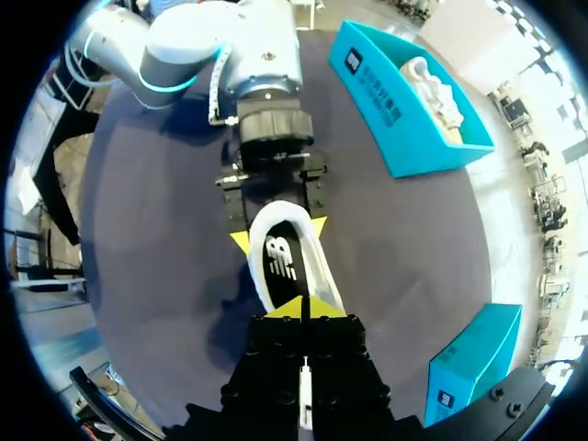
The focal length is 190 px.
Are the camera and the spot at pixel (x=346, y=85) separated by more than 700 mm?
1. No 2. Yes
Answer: 1. No
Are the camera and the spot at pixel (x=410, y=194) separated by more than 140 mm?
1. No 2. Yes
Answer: 2. Yes
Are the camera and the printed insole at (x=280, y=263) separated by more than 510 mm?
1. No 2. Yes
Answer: 1. No
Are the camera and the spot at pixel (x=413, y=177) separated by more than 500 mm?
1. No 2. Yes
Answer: 1. No
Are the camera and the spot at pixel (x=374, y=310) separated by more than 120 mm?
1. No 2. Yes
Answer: 2. Yes
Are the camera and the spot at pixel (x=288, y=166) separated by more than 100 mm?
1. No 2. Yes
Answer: 2. Yes
